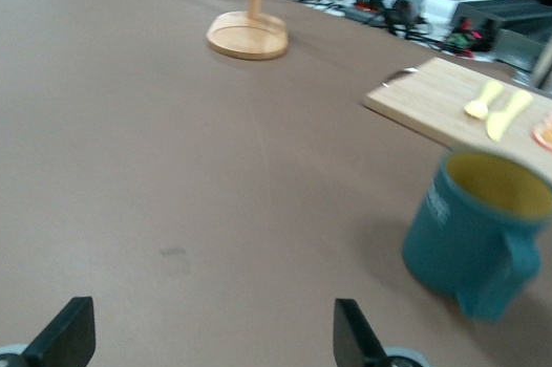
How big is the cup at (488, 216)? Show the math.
Physical size ~ 11.6 cm
Edge pixels: (451, 295), (515, 162)
Size in pixels = sqrt((515 - 451)**2 + (295 - 162)**2) = 148 px
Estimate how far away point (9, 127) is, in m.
0.45
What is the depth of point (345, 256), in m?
0.35
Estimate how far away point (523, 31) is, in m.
0.76
